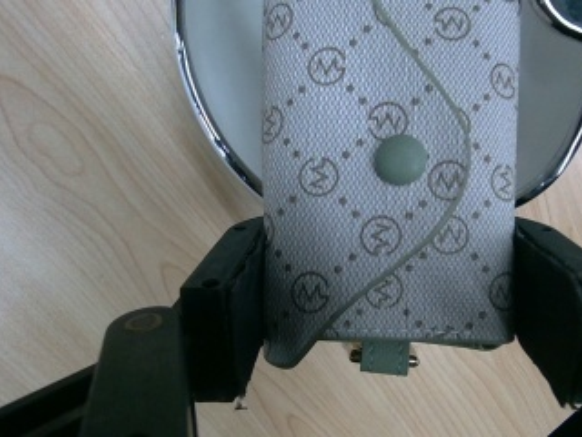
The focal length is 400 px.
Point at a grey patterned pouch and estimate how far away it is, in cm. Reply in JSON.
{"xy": [391, 71], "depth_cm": 8.1}
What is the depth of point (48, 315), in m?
0.177
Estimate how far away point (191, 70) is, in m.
0.115
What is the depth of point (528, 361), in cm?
29.5
